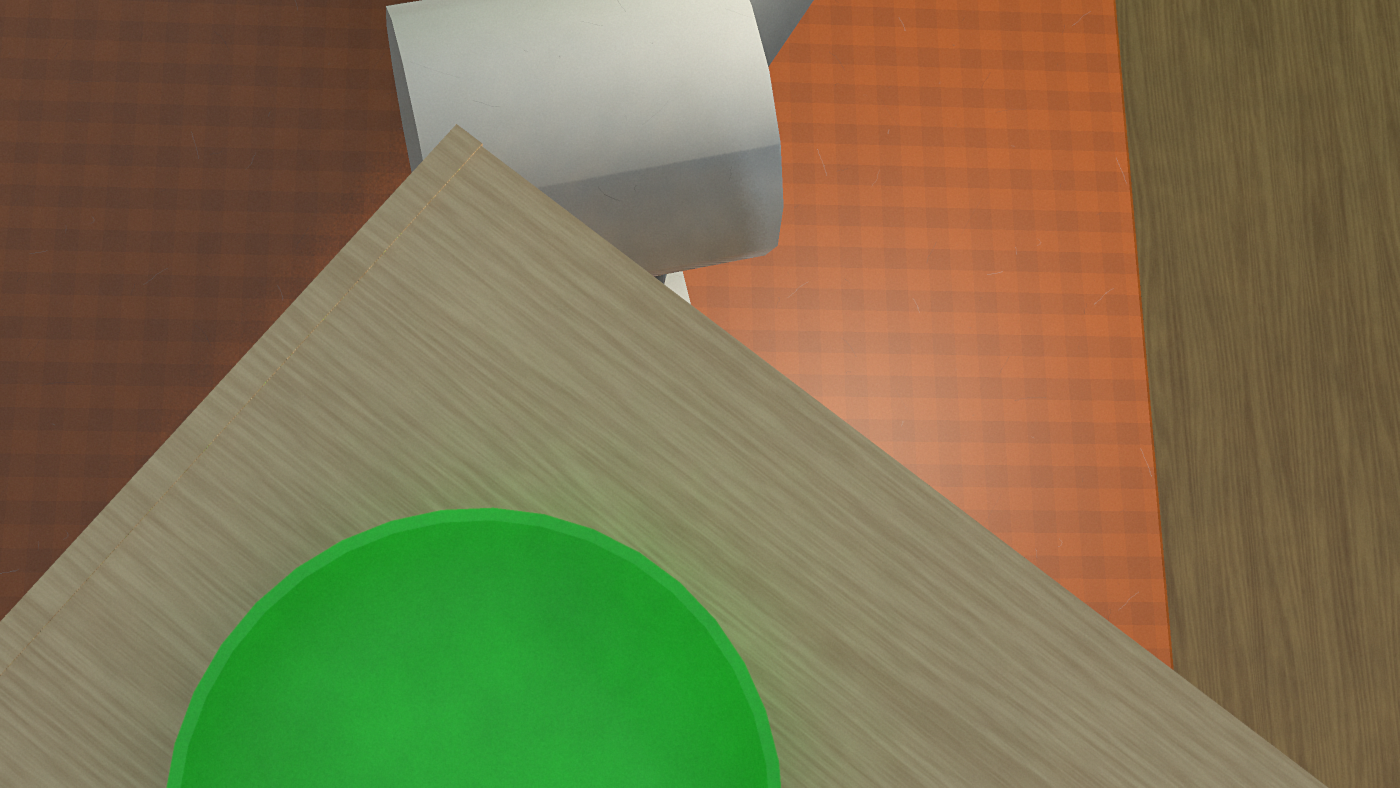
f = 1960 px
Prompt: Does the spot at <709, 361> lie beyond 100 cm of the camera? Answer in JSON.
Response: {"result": false}

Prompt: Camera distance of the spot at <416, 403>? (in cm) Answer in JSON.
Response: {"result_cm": 48.3}

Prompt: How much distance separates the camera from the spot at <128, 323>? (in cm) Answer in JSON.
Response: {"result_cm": 101.3}

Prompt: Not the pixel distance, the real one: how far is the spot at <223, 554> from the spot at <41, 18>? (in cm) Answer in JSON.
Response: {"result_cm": 68.3}

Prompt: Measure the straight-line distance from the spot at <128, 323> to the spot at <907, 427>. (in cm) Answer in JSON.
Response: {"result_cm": 41.0}

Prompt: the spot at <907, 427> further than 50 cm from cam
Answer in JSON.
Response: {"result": true}

